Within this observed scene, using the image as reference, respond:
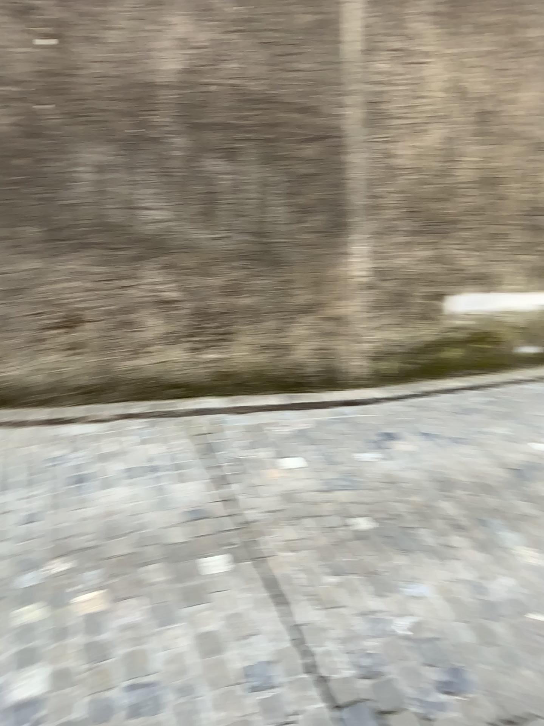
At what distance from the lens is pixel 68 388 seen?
3.28 metres

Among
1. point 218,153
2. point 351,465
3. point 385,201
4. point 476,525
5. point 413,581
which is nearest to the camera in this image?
point 413,581

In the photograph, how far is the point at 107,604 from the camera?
6.22 ft

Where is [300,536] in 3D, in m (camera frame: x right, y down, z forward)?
(0.10, 0.66, 2.26)

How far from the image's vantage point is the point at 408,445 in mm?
3000

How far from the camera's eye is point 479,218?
3715 mm

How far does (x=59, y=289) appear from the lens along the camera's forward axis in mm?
3145

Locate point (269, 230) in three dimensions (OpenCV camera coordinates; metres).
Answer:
(-0.02, -0.72, 3.30)

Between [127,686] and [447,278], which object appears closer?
[127,686]

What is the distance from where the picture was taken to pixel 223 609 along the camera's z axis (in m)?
1.89

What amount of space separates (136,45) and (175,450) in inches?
78.2

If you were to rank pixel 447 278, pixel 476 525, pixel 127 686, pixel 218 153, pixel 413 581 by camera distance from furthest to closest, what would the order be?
pixel 447 278 > pixel 218 153 > pixel 476 525 > pixel 413 581 > pixel 127 686

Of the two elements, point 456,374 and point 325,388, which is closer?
point 325,388

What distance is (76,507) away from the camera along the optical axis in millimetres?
2391

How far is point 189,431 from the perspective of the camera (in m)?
3.08

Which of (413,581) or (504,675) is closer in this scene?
(504,675)

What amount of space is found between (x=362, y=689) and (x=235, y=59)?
285 centimetres

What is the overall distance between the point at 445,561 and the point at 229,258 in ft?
6.28

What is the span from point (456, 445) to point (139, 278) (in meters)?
1.86

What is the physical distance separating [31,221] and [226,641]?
226 cm

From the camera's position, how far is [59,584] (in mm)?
1974

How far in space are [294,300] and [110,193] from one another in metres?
1.14

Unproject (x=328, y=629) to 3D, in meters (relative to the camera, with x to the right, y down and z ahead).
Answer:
(0.17, 0.81, 1.82)
